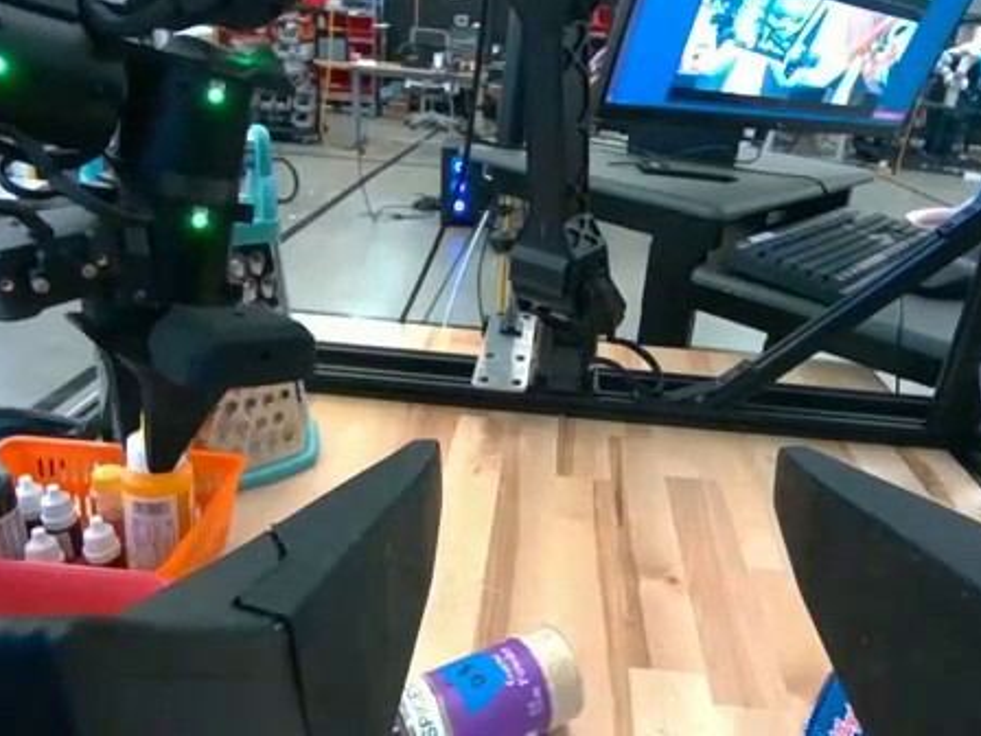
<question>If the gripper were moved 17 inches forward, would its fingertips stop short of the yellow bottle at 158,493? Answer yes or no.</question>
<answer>no</answer>
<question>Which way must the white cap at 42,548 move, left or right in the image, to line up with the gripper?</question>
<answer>right</answer>
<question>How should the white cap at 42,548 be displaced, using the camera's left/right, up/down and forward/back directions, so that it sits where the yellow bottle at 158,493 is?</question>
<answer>right by 2.4 inches; up by 1.1 inches; forward by 0.2 inches</answer>
